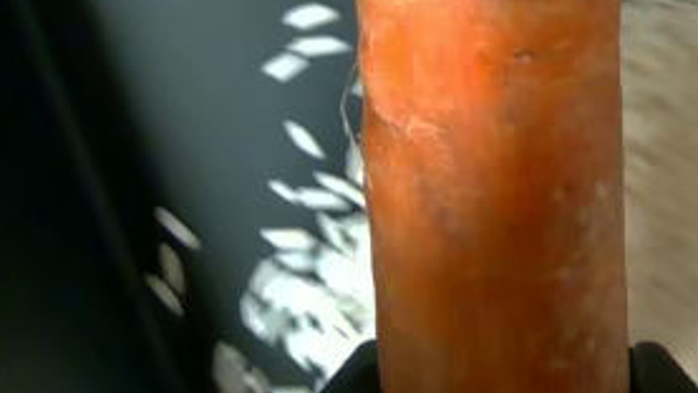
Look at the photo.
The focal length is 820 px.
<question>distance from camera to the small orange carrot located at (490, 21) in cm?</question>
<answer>About 6.7 cm.</answer>
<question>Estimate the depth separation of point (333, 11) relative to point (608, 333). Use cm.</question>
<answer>About 5.7 cm.</answer>
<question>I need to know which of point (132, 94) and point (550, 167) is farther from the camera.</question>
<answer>Point (132, 94).</answer>
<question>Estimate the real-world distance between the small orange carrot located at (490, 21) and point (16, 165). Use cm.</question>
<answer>About 8.5 cm.</answer>
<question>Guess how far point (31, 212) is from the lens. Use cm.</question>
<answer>About 13.0 cm.</answer>
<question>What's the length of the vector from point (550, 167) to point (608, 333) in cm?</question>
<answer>About 1.8 cm.</answer>
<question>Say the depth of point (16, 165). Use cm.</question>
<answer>About 12.8 cm.</answer>
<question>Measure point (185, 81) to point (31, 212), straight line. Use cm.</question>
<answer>About 2.9 cm.</answer>
